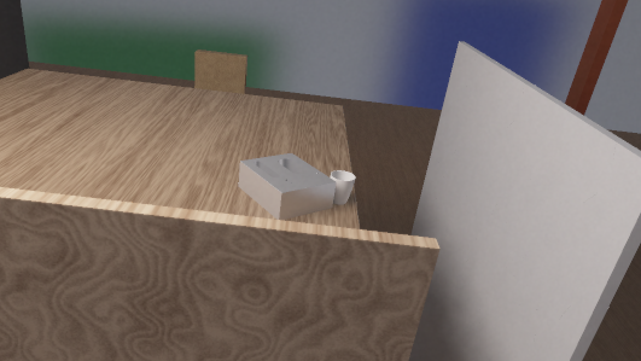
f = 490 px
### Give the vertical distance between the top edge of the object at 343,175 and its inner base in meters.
0.059 m

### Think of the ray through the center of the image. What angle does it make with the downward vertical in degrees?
66 deg

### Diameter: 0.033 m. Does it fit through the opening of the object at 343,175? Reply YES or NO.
YES

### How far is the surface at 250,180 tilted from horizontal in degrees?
90 deg

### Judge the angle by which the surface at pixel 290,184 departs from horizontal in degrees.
1 deg

